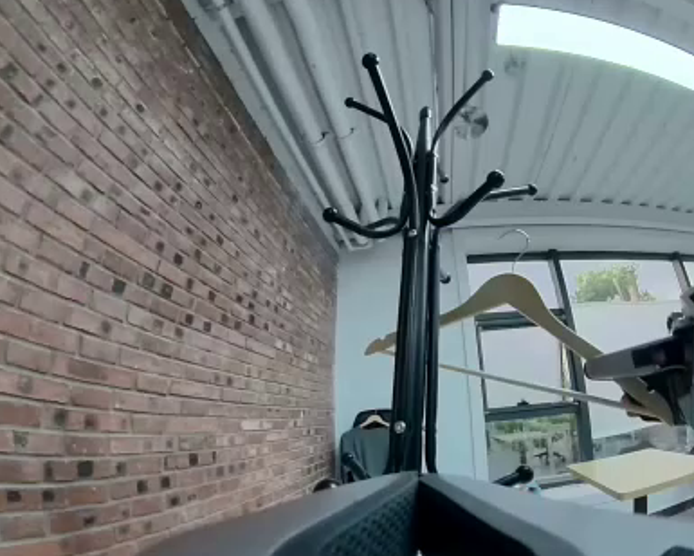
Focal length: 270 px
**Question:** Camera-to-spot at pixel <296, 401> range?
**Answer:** 1.50 metres

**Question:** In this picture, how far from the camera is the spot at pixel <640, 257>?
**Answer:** 1.94 metres

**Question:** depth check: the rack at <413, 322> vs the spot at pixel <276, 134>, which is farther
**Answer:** the spot at pixel <276, 134>

